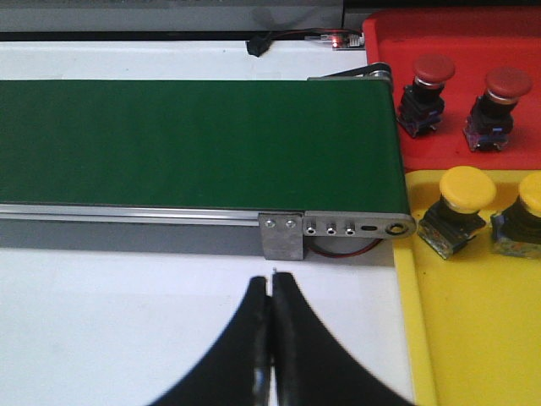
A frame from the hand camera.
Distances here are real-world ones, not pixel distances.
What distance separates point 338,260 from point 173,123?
~7.4 in.
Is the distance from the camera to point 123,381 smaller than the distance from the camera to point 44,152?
Yes.
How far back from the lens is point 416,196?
~14.6 in.
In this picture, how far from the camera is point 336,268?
~13.9 in.
